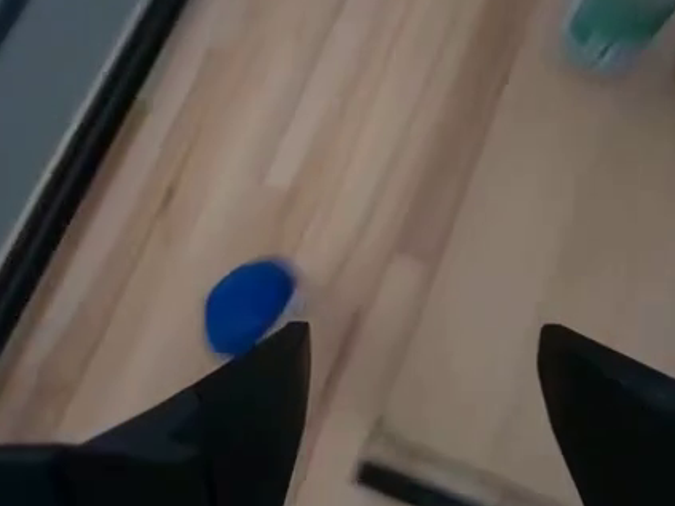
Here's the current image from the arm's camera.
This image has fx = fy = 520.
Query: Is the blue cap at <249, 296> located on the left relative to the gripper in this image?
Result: Yes.
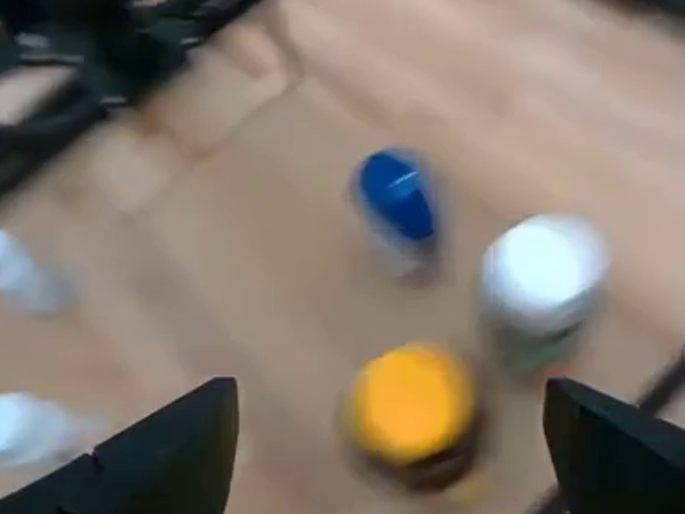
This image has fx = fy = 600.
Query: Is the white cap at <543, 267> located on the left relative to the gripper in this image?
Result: No.
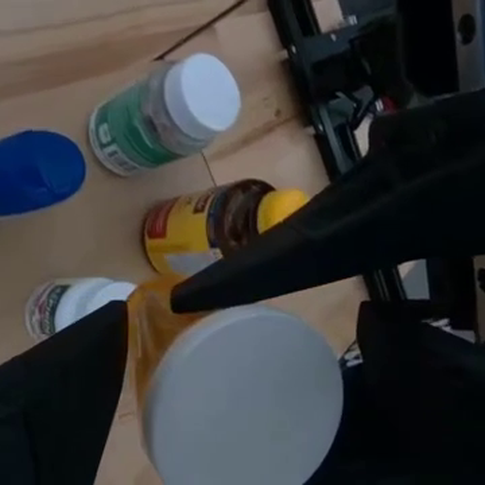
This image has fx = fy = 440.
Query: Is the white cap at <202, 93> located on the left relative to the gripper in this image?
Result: Yes.
